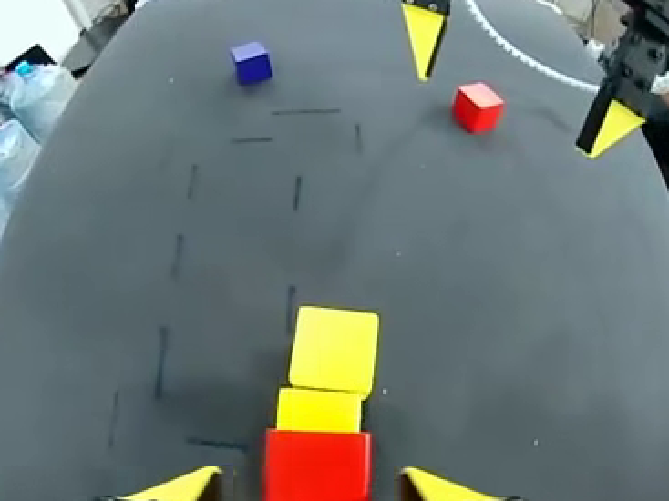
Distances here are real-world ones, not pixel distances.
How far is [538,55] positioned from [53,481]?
2.139 ft

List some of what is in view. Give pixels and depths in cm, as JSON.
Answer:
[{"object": "red cube", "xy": [319, 483], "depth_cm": 9.0}]

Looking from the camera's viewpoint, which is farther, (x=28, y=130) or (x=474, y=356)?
(x=28, y=130)

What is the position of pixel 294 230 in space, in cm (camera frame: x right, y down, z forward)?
(-2.7, -1.4, 26.6)

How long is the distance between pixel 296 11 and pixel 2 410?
20.95 inches

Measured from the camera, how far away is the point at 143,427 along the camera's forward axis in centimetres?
20.2

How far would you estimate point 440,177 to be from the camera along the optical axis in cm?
28.7

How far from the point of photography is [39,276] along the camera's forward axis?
256mm

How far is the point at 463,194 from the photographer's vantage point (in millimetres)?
280

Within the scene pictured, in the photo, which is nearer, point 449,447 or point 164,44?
point 449,447

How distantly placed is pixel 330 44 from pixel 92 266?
1.064ft

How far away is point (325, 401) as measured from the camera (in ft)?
0.423

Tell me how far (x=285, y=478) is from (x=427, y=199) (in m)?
0.227

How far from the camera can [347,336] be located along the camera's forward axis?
14.0cm

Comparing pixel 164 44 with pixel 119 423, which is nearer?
pixel 119 423

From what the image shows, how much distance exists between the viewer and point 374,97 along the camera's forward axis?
33.3 cm

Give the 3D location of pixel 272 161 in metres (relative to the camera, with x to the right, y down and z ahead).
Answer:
(-0.048, -0.072, 0.297)

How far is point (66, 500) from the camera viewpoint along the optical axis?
0.567 feet
